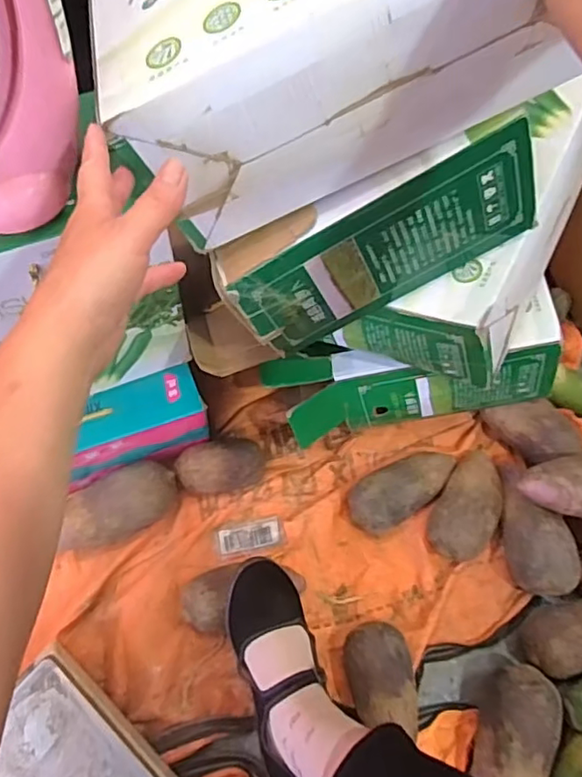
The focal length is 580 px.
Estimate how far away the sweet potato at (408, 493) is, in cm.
74.5
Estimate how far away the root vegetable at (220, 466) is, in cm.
74.3
